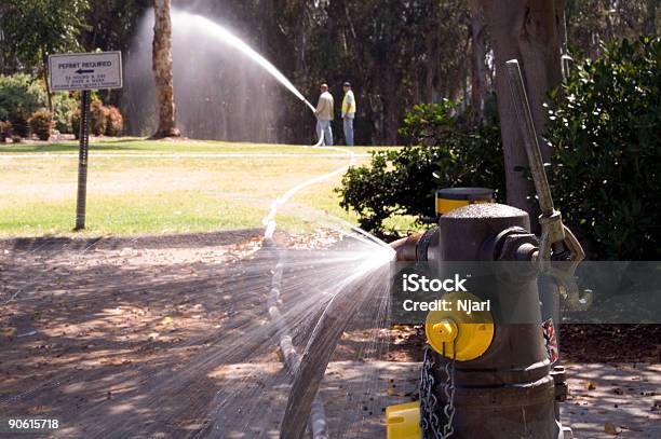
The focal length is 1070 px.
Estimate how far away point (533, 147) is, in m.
2.44
